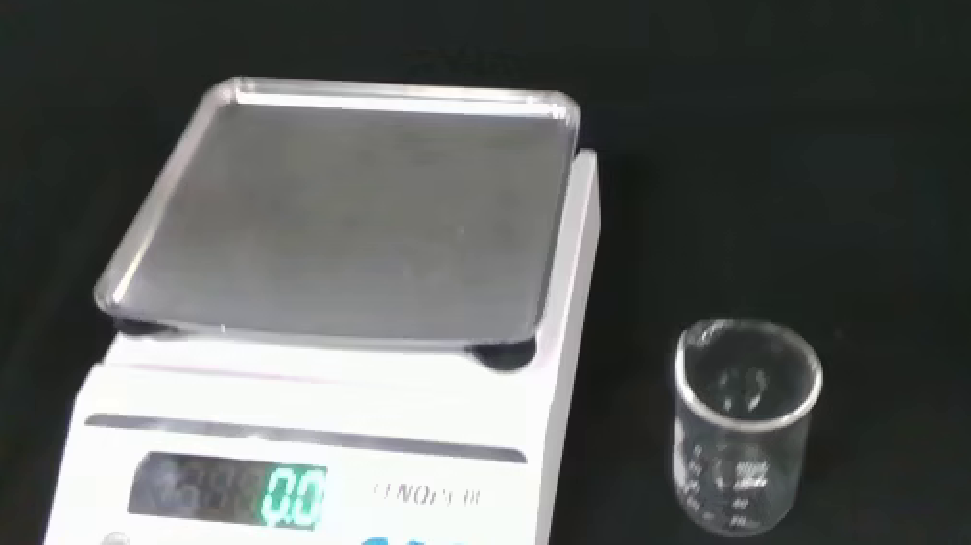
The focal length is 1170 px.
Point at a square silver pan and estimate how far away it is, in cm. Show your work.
Position in the image: (342, 204)
Edges: (142, 204), (558, 223)
Size in pixels = √((558 − 142)² + (223 − 204)²) = 416 px
Physical size ≈ 18.3 cm
Depth = focal length × physical size / size in pixels = 1170 × 18.3 / 416 = 51.5 cm
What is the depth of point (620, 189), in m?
0.62
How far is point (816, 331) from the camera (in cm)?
54.2
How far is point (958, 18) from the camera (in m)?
0.71
